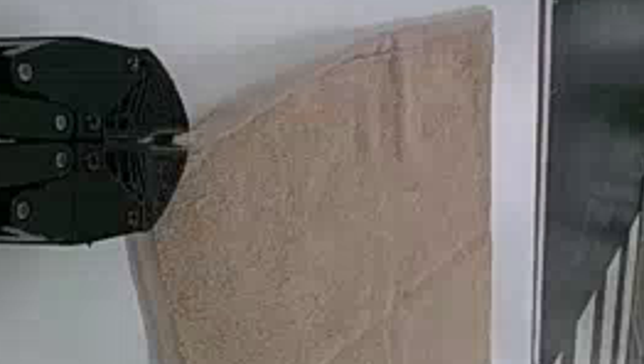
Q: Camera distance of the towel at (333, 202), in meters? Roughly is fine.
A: The camera is 0.32m from the towel at (333, 202).
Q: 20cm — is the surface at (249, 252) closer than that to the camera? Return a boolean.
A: false
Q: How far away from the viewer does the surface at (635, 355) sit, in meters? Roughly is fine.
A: I'd estimate 6.40m.
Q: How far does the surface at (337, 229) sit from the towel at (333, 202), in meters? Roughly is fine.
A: Just about 0.02m.
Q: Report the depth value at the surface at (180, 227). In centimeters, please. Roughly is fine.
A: 25cm from the camera.
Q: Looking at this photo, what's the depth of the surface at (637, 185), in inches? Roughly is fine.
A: Roughly 216in.
